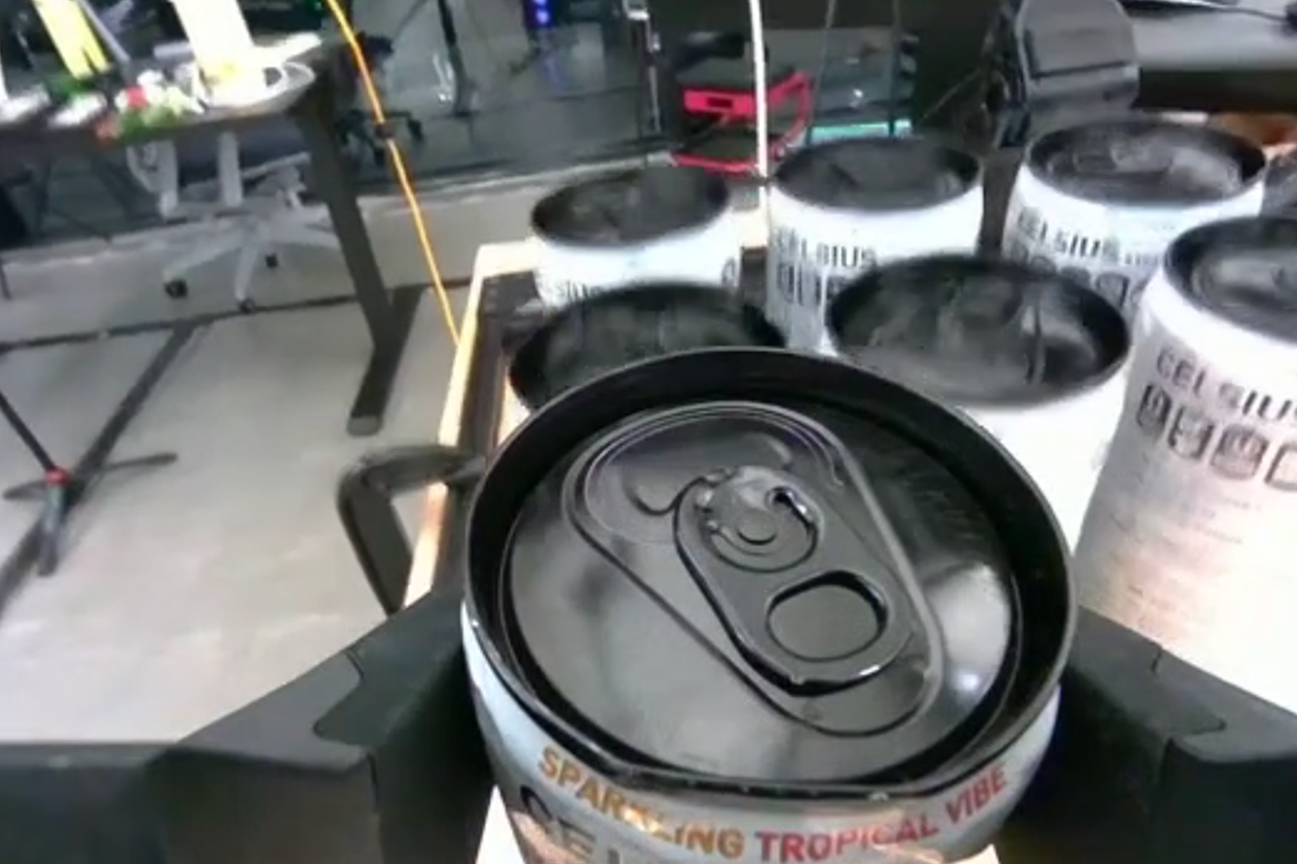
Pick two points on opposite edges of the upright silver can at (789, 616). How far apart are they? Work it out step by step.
Real size ≈ 5.5 cm
Edges: (464, 616), (1071, 616)
Size in pixels = 1071 − 464 = 607 px
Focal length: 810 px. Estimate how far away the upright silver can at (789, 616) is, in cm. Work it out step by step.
Depth = focal length × real size / size in pixels = 810 × 5.5 / 607 = 7.3 cm
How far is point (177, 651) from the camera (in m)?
1.478
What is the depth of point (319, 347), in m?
2.305
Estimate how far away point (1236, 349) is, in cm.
14.4
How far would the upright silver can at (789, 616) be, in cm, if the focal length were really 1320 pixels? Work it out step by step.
Depth = focal length × real size / size in pixels = 1320 × 5.5 / 607 = 12.0 cm
